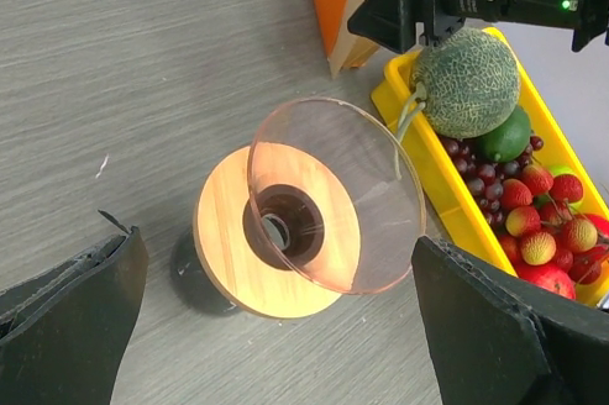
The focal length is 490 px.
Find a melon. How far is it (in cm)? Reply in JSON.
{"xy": [466, 79], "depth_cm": 49.3}
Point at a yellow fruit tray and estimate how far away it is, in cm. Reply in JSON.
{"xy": [468, 229], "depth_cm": 54.8}
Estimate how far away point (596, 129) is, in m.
0.770
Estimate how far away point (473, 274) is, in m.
0.108
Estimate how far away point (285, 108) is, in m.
0.273
